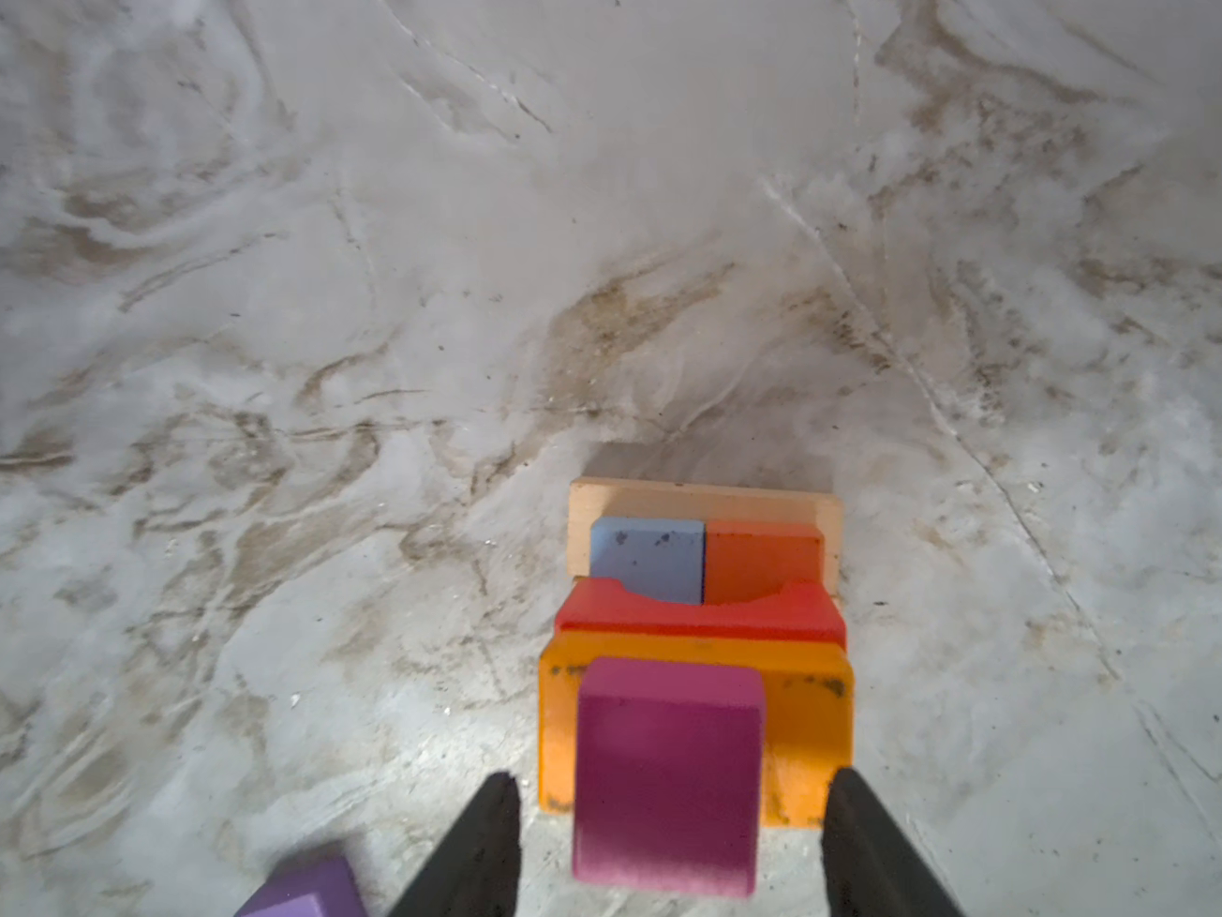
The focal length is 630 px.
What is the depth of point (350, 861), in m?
0.20
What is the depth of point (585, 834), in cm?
10.0
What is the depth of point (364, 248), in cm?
18.8
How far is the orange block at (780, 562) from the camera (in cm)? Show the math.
Actual span ≈ 2.9 cm
Edge pixels: (705, 562), (823, 562)
Apparent span = 823 - 705 = 118 px
Depth = focal length * actual span / apparent span = 630 * 2.9 / 118 = 15.5 cm
